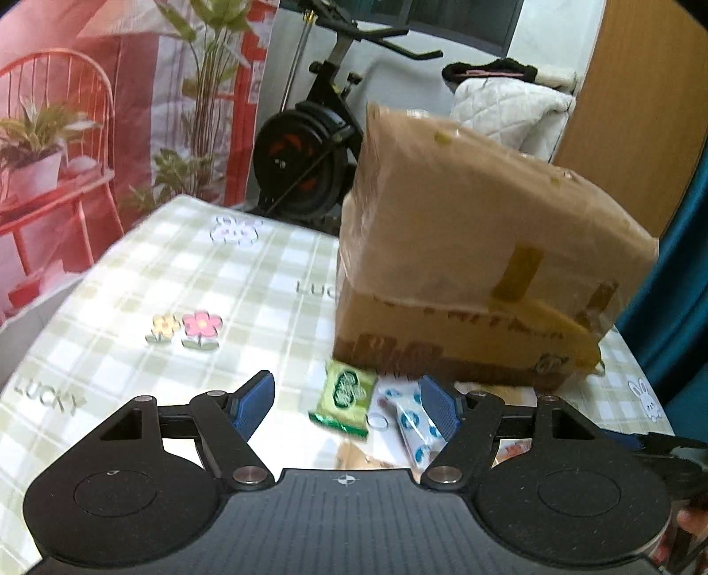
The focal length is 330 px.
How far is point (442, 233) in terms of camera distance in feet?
0.73

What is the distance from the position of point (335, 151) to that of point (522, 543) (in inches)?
50.12

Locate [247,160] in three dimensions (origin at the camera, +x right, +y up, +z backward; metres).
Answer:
(-0.359, 0.489, -1.058)

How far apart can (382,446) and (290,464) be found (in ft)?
0.27

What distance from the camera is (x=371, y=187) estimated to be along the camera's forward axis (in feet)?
0.76

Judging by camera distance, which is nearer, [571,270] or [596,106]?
[571,270]

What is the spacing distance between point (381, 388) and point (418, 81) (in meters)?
1.32

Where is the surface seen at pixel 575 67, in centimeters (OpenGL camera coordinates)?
(84.5, 86.0, -77.1)

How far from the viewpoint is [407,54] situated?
3.421 feet

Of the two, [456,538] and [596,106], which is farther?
[596,106]

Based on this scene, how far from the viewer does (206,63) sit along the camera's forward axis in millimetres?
682

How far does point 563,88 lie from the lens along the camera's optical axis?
2.124ft

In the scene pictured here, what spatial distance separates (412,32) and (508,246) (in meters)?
1.34

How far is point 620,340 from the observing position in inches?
19.97

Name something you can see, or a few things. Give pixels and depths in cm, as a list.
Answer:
- green snack packet (348, 400): 28.2 cm
- cardboard box (478, 274): 24.5 cm
- tablecloth (133, 282): 33.6 cm
- exercise bike (310, 145): 118.6 cm

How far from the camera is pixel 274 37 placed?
113.7cm

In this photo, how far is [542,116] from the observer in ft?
2.14

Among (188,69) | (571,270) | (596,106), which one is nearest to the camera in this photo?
(571,270)
